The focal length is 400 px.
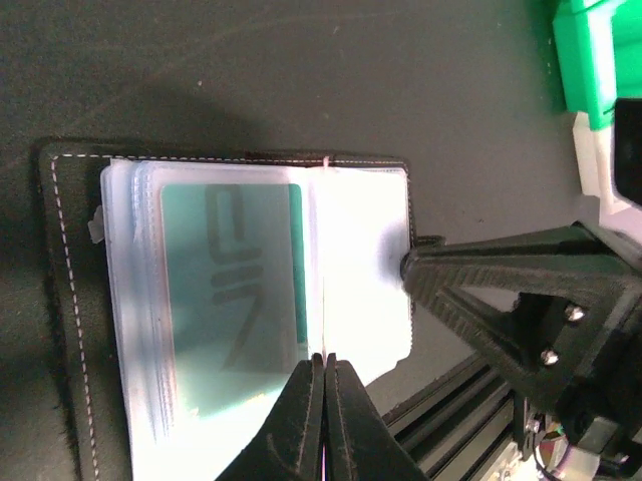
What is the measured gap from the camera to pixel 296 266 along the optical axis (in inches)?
5.46

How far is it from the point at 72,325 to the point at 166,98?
0.067 meters

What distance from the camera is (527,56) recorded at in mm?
320

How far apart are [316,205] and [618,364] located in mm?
123

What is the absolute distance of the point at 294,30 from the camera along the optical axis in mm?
146

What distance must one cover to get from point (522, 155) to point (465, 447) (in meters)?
0.229

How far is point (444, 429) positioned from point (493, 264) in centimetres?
15.1

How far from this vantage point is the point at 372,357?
17.5 centimetres

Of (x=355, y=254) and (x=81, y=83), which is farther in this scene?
(x=355, y=254)

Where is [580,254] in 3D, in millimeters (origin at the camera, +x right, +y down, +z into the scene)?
(109, 5, 164)

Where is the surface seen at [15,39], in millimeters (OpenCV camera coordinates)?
(-70, -46, 88)

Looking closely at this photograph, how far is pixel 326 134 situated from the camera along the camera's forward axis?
16.0cm

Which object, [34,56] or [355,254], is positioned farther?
[355,254]

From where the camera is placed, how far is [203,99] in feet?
0.398

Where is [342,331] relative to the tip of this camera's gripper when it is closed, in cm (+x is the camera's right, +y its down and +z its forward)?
(0.8, 0.2, 6.4)

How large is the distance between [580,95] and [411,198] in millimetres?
289

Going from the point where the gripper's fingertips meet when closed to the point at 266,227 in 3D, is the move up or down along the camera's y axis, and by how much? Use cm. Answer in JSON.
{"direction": "up", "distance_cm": 3.8}

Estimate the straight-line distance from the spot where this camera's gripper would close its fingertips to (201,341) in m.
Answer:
0.038

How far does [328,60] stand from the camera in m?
0.159

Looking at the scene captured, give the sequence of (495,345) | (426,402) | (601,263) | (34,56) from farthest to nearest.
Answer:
1. (426,402)
2. (495,345)
3. (601,263)
4. (34,56)

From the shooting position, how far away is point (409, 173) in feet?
0.673

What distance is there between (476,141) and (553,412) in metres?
0.172

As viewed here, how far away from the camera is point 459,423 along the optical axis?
10.34 inches

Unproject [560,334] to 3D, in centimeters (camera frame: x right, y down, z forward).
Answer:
(8.9, 3.4, 14.7)

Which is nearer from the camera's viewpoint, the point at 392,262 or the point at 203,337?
the point at 203,337

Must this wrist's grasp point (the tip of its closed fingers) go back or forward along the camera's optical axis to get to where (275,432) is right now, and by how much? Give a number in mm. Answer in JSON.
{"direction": "back", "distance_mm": 36}

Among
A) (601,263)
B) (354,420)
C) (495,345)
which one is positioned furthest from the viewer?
(495,345)
